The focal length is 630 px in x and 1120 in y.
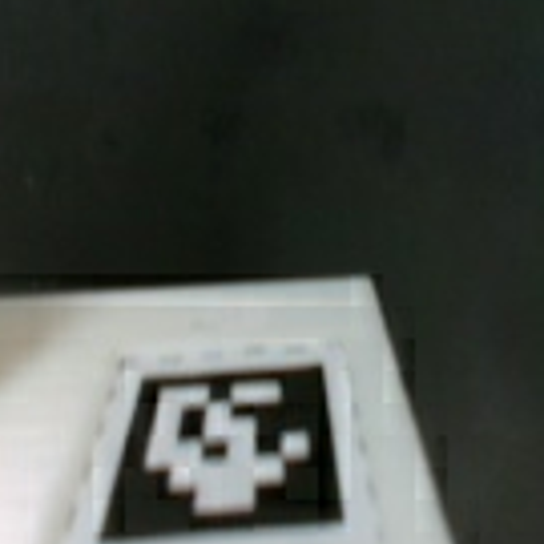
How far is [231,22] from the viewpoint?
131 millimetres

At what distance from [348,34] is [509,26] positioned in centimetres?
3.4

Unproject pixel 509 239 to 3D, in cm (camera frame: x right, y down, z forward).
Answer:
(5.3, -0.4, 14.0)

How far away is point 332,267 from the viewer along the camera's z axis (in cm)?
14.0

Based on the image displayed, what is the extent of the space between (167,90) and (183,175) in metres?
0.010

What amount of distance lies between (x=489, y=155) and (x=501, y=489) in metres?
0.046

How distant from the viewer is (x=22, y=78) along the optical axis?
5.20 inches

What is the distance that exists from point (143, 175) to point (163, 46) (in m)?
0.016

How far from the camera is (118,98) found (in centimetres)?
13.3

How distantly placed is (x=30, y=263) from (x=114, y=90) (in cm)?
2.8

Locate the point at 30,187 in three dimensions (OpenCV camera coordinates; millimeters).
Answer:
(-51, -10, 135)

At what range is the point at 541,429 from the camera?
0.482 ft

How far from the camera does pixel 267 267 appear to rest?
5.49 inches

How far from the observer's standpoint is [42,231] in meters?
0.137

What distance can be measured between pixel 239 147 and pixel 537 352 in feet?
0.238

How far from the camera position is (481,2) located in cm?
13.1

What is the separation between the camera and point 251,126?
13.4cm

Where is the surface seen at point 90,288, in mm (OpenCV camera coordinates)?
(-39, 2, 139)
